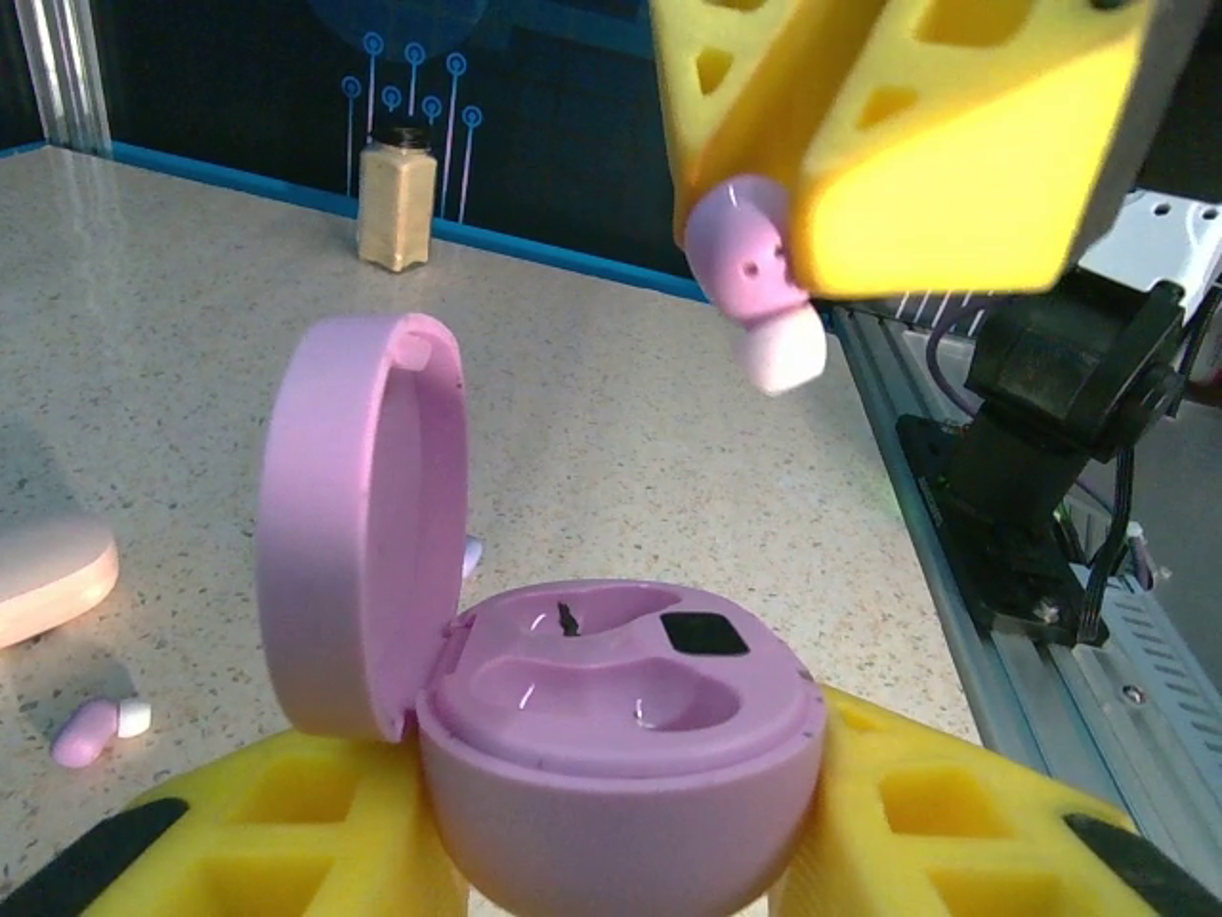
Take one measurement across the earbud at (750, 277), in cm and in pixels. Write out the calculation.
True span ≈ 2.6 cm
Opposite edges: (724, 181), (781, 391)
Span in pixels = √((781 - 724)² + (391 - 181)²) = 218 px
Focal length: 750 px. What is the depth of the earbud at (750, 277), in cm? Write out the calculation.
Distance from the camera = focal length · true span / span in pixels = 750 · 2.6 / 218 = 8.9 cm
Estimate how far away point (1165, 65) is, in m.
0.08
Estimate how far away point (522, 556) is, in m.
0.34
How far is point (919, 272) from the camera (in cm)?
8.7
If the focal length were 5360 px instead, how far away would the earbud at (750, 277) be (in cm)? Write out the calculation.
Distance from the camera = focal length · true span / span in pixels = 5360 · 2.6 / 218 = 63.9 cm
